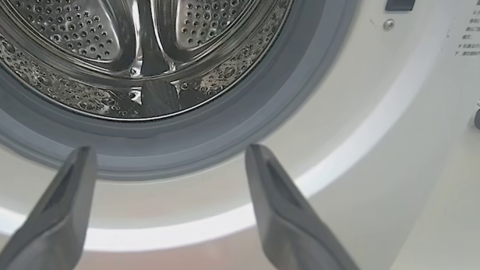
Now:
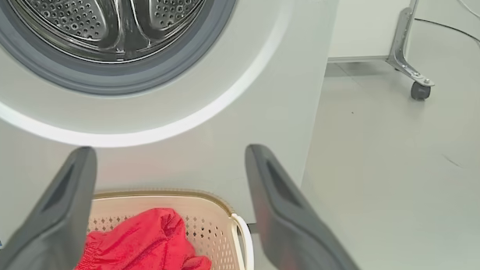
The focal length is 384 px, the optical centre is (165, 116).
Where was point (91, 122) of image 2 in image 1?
[102, 218]
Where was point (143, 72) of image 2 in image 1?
[179, 145]
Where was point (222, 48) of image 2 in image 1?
[306, 120]
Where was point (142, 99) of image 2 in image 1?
[179, 186]
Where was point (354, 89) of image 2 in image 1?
hidden
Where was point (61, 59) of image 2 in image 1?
[57, 134]
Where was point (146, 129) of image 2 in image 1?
[182, 226]
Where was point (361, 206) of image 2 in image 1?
out of view
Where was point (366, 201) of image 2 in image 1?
out of view
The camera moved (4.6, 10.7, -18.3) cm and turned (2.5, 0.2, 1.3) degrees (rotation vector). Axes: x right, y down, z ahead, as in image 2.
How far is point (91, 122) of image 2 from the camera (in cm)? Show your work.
In image 1: (102, 218)
Lens distortion: small
Corrected for the turn = (102, 218) rotated by (-2.5, -0.2, -1.3) degrees = (102, 238)
Disparity in y = 238 - 122 = 116 px
Pixels from centre = 238 - 116 = 122 px
Depth = (focal length * move down - pixels from centre * move ahead) / disparity = (384 * 10.7 - 122 * (-18.3)) / 116 = (4108.8 - (-2232.6)) / 116 = 6341.4 / 116 = 54.7 cm
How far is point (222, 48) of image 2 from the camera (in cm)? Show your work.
In image 1: (306, 120)
Lens distortion: small
Corrected for the turn = (306, 120) rotated by (-2.5, -0.2, -1.3) degrees = (305, 134)
Disparity in y = 134 - 48 = 86 px
Pixels from centre = 134 - 116 = 18 px
Depth = (focal length * move down - pixels from centre * move ahead) / disparity = (384 * 10.7 - 18 * (-18.3)) / 86 = (4108.8 - (-329.4)) / 86 = 4438.2 / 86 = 51.6 cm
